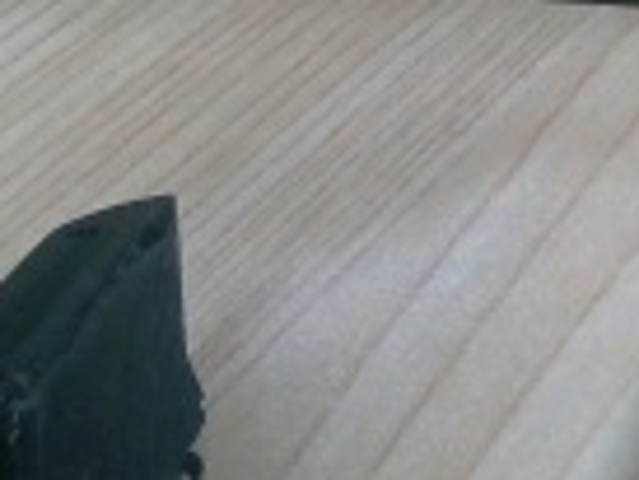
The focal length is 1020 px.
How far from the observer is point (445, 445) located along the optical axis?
104mm

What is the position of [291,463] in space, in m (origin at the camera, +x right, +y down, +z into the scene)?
(-0.003, 0.023, 0.103)

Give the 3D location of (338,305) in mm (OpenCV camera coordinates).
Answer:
(2, 7, 111)

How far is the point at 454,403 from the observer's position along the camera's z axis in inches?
4.16

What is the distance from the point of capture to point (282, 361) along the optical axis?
0.108m

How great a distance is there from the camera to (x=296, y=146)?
12.2 centimetres

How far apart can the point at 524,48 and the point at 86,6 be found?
5.6 centimetres

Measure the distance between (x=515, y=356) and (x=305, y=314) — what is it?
2.3 cm

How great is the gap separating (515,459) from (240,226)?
1.58 inches

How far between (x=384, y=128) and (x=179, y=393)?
0.147 ft

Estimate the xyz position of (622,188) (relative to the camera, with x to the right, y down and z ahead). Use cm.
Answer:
(3.6, -0.6, 11.8)

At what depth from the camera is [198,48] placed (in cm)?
12.9

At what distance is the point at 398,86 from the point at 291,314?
0.110 feet

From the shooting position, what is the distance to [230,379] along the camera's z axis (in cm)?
10.7

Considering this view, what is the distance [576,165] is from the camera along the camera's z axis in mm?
120

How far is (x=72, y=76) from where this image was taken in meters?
0.127

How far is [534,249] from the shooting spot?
114mm
